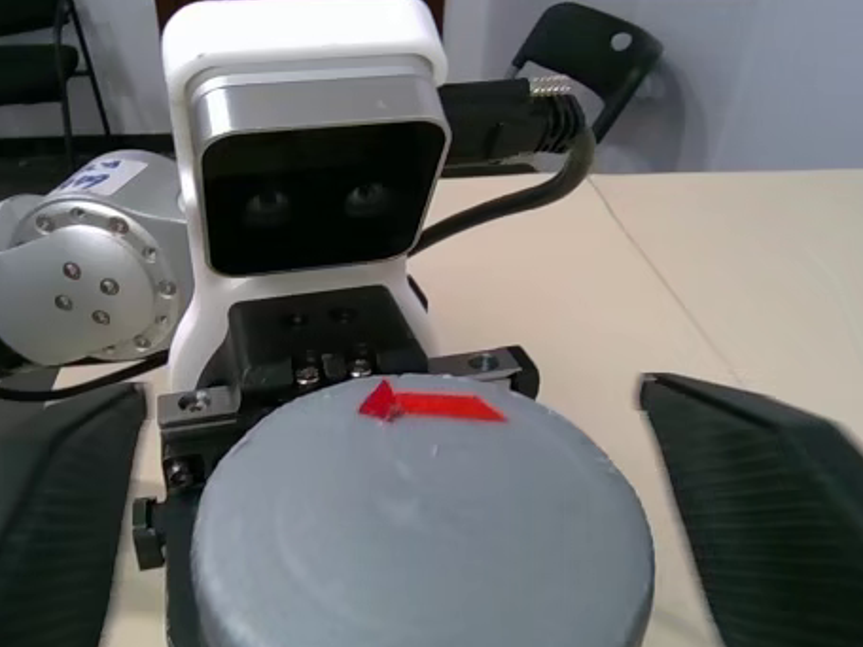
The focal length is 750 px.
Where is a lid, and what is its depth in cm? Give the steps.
Pixel: (419, 555)
Opposite edges: (193, 584), (653, 584)
Span in the image = 653 - 193 = 460 px
Physical span ≈ 4.3 cm
Distance from the camera = focal length · physical span / span in the image = 750 · 4.3 / 460 = 7.0 cm
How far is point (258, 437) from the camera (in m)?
0.083
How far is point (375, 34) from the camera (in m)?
0.123
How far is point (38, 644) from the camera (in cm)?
6.7
